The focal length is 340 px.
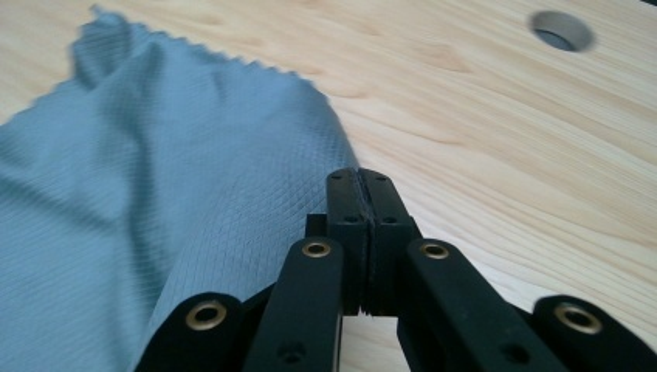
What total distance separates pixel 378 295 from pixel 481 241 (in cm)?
10.7

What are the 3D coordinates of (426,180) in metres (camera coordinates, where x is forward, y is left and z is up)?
(0.182, -0.053, 0.003)

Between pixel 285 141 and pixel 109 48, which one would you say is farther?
pixel 109 48

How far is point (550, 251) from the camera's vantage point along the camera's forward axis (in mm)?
166

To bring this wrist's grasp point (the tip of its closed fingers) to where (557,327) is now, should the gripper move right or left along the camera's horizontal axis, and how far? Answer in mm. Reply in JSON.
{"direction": "right", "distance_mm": 28}

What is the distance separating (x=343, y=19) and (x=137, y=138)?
0.16 m

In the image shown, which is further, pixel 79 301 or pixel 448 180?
pixel 448 180

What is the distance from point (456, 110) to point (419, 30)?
0.08 meters

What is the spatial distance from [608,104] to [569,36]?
0.279ft

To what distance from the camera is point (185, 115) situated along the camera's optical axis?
0.633 feet

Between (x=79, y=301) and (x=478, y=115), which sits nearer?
(x=79, y=301)

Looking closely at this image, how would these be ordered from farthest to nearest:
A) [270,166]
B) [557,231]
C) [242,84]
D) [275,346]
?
[242,84] → [557,231] → [270,166] → [275,346]

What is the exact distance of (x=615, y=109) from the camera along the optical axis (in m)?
0.22

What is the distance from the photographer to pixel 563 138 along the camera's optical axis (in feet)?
0.67

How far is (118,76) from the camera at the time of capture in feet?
0.67

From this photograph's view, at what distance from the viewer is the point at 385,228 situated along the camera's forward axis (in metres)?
0.08

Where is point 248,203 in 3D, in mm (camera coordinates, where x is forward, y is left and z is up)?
(106, 25, -6)

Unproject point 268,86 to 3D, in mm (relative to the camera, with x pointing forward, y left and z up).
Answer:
(200, 35, 59)

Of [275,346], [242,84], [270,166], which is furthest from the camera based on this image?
[242,84]

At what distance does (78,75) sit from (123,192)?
0.309 feet

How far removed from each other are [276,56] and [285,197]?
14.5 cm

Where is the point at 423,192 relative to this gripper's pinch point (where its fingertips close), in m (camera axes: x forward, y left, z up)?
(0.066, -0.042, 0.003)

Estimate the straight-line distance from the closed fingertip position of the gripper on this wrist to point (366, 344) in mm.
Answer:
66

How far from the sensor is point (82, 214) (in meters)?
0.16

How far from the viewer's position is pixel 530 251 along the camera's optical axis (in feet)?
0.54

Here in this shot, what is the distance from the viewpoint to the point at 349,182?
99mm

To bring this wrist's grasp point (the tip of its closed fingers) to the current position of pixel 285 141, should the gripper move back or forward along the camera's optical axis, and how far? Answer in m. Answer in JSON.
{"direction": "forward", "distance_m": 0.020}
